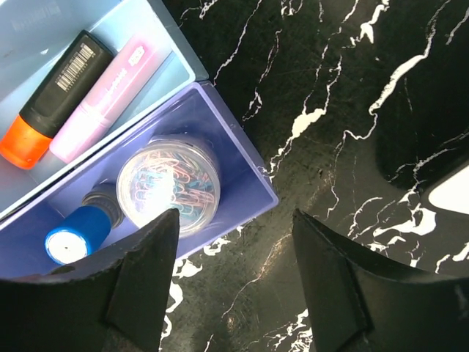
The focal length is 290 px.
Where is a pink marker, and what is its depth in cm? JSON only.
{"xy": [141, 58], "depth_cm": 17.8}
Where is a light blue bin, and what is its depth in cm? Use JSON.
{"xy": [38, 28], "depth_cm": 17.0}
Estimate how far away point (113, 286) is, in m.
0.07
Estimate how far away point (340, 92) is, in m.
0.20
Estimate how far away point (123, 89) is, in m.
0.18
